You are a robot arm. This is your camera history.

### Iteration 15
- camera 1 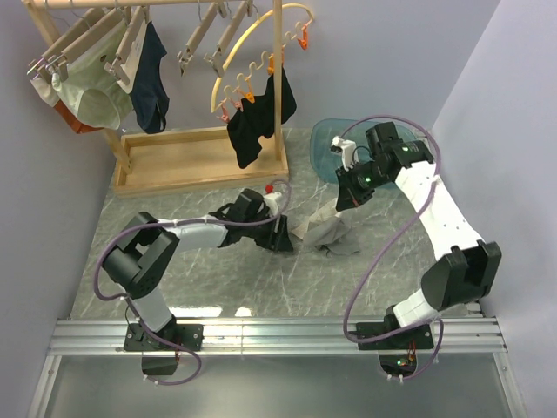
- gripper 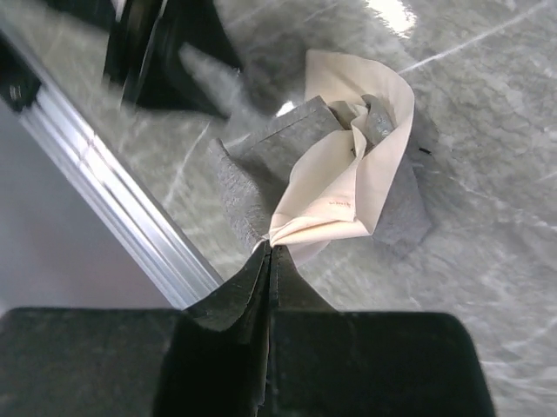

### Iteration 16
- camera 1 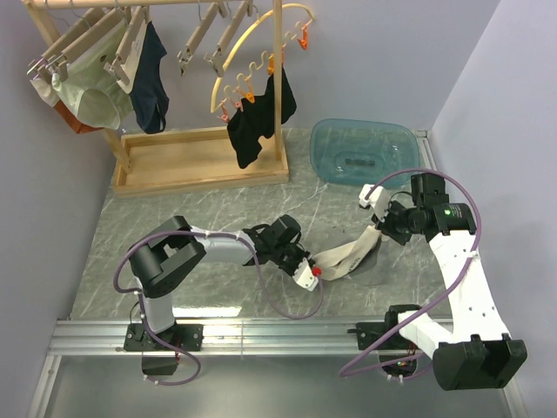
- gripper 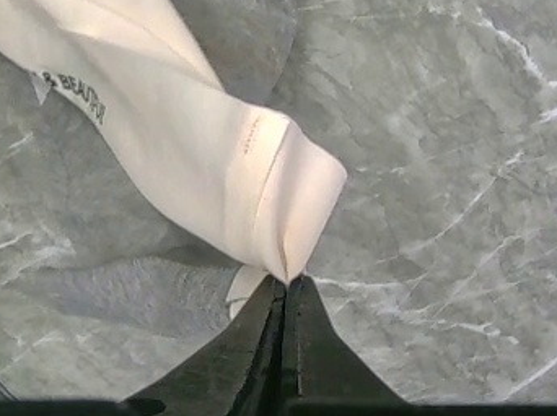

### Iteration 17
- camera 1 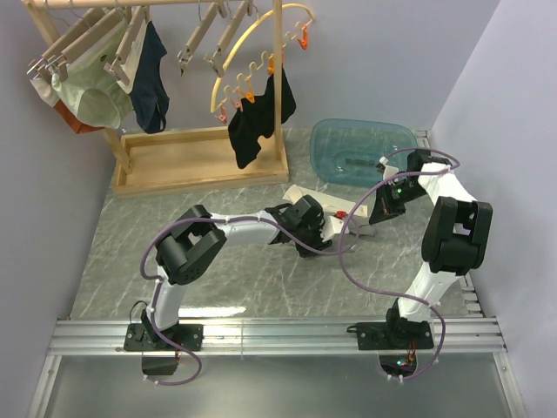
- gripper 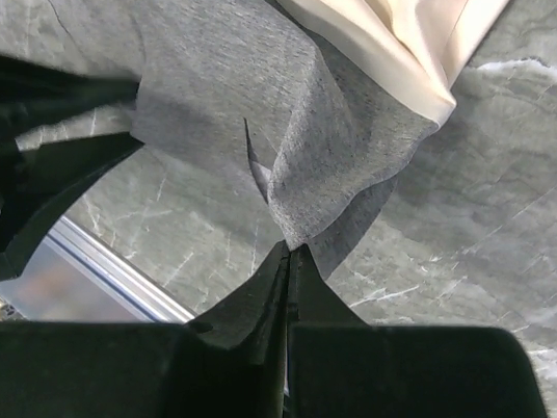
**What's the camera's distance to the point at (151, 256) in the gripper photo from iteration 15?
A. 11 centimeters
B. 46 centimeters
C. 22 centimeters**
B

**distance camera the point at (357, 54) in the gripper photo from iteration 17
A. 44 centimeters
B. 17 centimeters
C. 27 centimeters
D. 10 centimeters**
B

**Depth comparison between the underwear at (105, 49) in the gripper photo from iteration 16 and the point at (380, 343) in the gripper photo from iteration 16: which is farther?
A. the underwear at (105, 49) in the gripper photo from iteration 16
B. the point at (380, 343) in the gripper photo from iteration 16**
B

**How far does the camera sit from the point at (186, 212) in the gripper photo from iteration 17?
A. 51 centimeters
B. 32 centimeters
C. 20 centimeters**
B

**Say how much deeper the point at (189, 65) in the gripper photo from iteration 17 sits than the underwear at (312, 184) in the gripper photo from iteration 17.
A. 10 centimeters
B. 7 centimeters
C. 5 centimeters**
B

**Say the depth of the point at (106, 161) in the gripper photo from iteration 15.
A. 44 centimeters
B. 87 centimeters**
A

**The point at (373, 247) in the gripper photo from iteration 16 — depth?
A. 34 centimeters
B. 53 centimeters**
A

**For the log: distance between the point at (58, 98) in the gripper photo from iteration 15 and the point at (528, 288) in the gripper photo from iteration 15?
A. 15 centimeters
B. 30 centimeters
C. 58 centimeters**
C

